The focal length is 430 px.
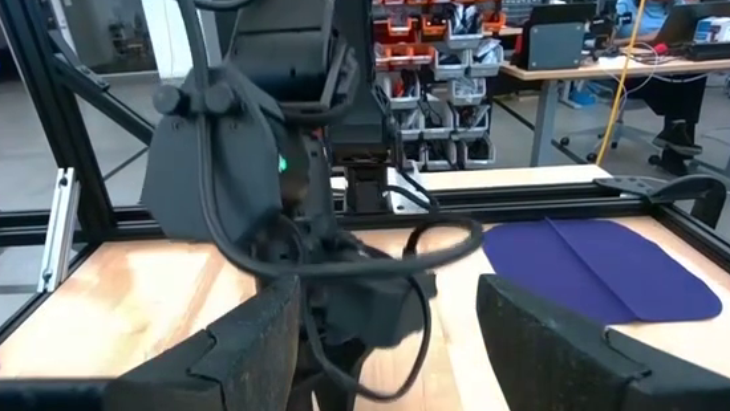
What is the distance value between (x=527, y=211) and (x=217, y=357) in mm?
543

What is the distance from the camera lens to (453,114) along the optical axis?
6.925 feet

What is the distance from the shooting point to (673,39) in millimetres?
2264

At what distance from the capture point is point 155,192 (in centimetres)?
17.8

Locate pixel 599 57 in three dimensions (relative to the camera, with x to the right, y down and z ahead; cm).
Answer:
(111.5, -70.6, 209.6)

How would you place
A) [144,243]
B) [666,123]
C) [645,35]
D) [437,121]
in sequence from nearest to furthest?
1. [144,243]
2. [437,121]
3. [645,35]
4. [666,123]

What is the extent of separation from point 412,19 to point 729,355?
1.911 metres

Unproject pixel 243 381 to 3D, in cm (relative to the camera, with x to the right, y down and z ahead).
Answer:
(-1.8, 2.7, 6.3)

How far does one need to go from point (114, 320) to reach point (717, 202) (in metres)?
0.719

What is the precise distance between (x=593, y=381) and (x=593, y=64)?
7.455 ft

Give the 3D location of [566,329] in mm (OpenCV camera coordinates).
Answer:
(34, 21, 73)

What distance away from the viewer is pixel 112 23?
4.609 meters

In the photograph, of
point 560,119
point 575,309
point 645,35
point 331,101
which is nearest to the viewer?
point 331,101

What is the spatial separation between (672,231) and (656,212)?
0.036 m

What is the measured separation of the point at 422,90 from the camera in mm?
2090

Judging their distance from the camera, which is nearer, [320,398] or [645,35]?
[320,398]

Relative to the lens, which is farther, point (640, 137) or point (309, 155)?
point (640, 137)

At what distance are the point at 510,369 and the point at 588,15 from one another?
2.217 metres

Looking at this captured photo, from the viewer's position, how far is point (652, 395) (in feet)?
0.176

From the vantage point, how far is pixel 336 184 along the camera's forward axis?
61.2cm

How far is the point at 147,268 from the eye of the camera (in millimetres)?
495

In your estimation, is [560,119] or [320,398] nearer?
[320,398]

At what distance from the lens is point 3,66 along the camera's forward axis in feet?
15.438
